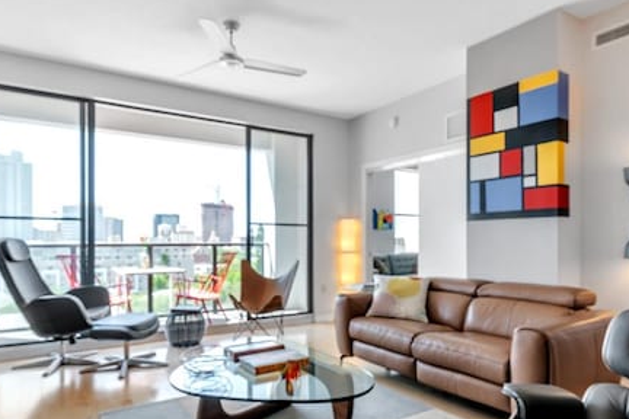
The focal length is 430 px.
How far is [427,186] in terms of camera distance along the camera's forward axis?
5630mm

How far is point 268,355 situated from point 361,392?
690 millimetres

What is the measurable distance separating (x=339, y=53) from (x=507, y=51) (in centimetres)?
146

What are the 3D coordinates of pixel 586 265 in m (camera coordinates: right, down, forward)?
(2.16, 0.45, 3.44)

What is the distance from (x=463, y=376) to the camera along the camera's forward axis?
2.71m

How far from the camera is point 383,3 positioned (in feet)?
10.8

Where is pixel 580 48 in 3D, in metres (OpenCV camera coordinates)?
(2.12, -1.28, 3.55)

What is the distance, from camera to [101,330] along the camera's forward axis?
11.0 feet

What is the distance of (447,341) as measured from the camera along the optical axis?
9.36 feet

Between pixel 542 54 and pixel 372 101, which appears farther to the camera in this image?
pixel 372 101

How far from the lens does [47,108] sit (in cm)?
435

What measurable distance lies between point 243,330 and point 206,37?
127 inches

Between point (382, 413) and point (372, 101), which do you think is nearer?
point (382, 413)

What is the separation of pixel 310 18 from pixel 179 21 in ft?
3.45

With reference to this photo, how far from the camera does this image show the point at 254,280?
180 inches

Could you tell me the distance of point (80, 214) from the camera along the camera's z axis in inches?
173

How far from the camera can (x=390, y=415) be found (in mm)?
2679

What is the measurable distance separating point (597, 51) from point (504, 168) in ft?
3.58

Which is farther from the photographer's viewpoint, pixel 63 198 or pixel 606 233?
pixel 63 198

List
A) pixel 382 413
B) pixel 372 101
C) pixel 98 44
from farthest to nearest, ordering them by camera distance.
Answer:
pixel 372 101 > pixel 98 44 > pixel 382 413

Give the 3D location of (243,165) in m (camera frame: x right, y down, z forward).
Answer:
(-0.92, -0.56, 5.60)

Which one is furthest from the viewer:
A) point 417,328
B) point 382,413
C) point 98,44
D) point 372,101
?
point 372,101

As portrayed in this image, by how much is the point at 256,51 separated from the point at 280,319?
3089 millimetres
